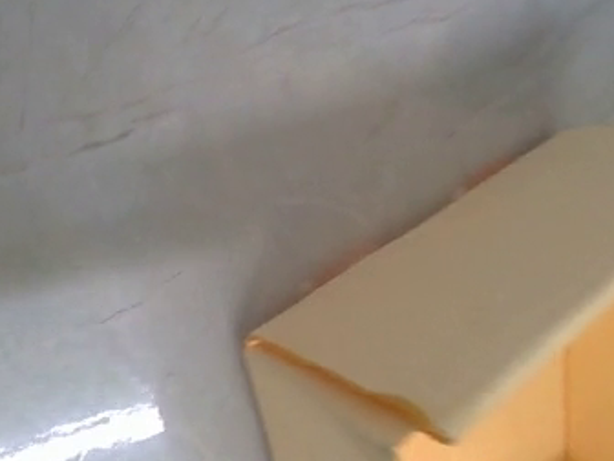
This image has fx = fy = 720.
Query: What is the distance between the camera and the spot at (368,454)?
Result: 11 cm
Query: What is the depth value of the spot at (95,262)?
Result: 11 cm
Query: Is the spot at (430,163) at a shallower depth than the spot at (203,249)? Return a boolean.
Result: false
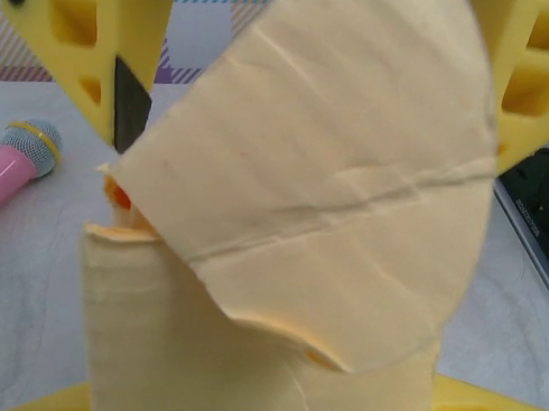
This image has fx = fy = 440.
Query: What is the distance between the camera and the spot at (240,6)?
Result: 57 cm
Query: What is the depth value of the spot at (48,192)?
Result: 40 cm
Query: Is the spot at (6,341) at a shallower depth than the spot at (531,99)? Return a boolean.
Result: false
